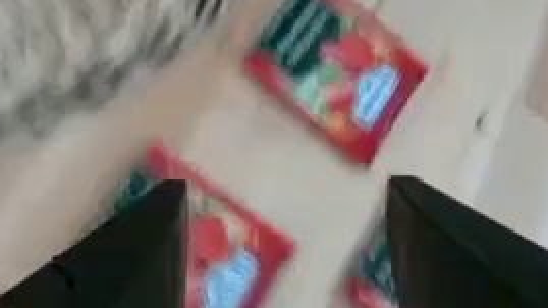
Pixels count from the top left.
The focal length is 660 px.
Determine the physical width of the red strawberry sachet at (331,60).
I'd put it at 2.9 inches.

How far away does the red strawberry sachet at (331,60) sit from the point where this was shot?
It's about 11.9 inches away.

